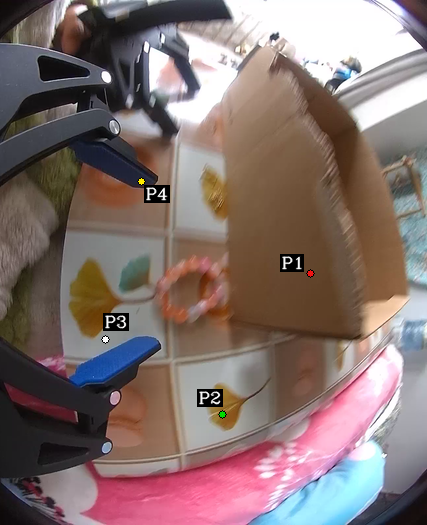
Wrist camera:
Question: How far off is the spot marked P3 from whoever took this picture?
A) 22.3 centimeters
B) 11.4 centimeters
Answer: B

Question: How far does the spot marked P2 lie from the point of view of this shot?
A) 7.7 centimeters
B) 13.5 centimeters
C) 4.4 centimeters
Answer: B

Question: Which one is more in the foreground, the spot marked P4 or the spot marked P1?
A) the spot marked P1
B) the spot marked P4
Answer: A

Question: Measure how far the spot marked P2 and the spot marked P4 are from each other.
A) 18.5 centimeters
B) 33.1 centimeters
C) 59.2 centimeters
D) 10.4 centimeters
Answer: A

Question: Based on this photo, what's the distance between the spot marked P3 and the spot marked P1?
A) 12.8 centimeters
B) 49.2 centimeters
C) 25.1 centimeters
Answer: A

